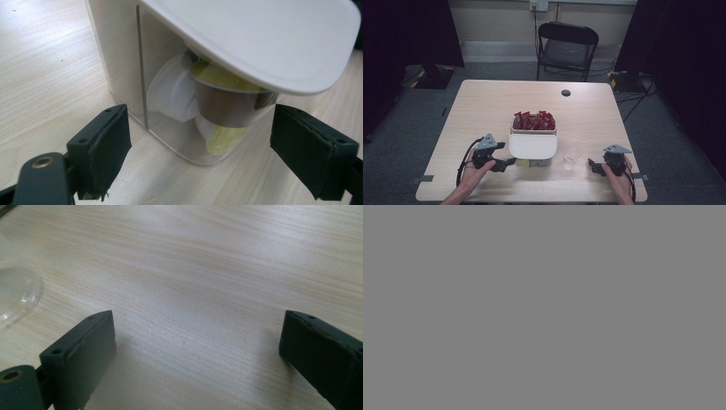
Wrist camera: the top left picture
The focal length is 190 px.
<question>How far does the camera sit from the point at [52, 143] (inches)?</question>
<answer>6.1 inches</answer>
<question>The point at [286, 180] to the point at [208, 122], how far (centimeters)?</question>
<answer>9.3 centimeters</answer>
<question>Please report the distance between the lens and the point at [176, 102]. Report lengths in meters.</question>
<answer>0.130 meters</answer>
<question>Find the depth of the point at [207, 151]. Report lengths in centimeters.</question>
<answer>16.4 centimeters</answer>
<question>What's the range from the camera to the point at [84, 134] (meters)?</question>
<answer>0.068 meters</answer>
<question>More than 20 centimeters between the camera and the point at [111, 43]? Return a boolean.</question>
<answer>False</answer>
